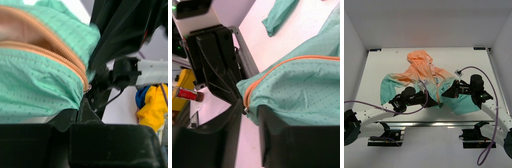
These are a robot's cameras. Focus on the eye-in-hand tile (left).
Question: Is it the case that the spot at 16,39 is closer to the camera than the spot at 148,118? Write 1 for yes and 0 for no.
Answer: 1

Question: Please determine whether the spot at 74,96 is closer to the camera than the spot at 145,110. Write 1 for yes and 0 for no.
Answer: 1

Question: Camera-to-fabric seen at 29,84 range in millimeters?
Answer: The fabric seen at 29,84 sits about 114 millimeters away.

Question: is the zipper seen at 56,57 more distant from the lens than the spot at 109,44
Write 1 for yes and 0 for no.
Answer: 0

